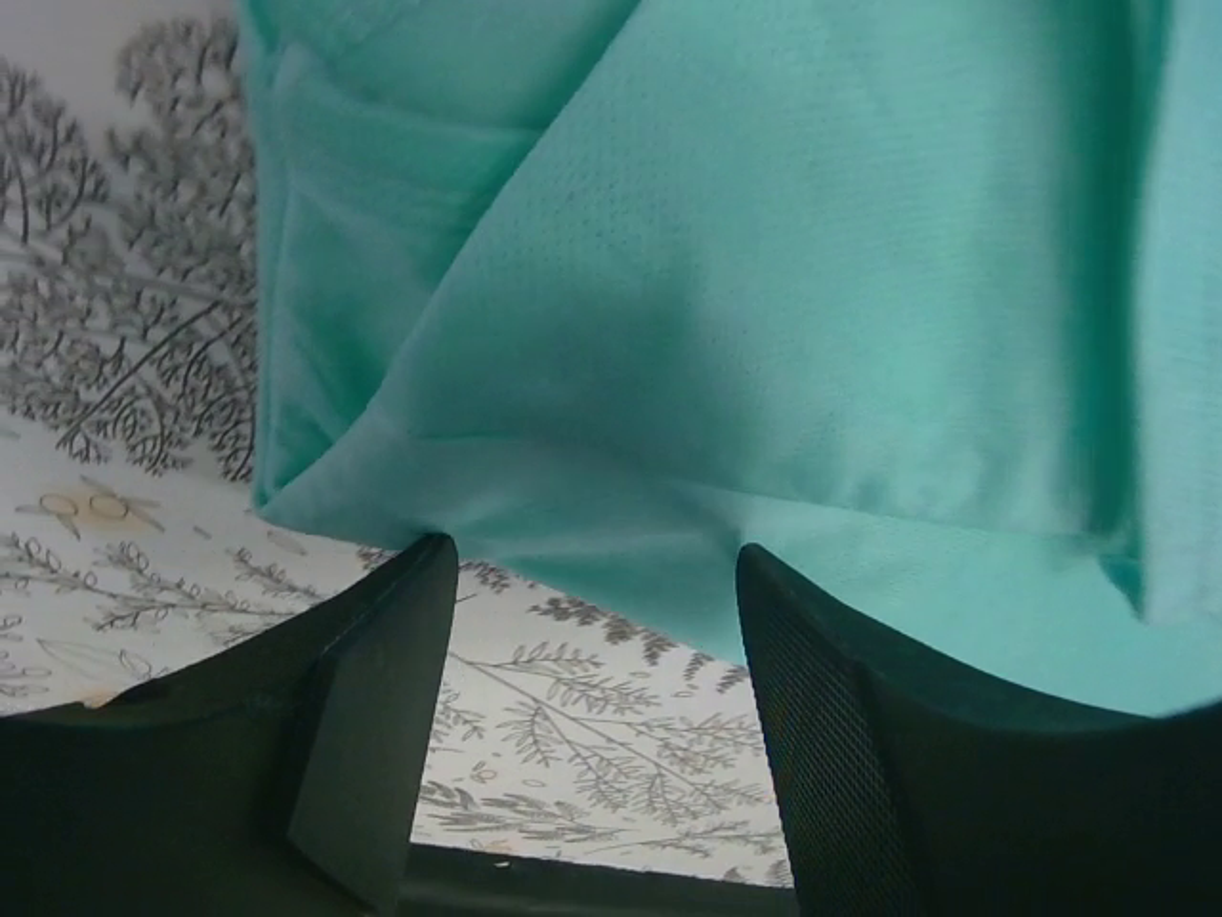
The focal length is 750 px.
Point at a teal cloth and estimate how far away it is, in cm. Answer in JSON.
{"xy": [642, 287], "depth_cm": 10.9}
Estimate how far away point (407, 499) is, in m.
0.130
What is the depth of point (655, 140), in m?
0.096
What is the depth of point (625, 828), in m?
0.272
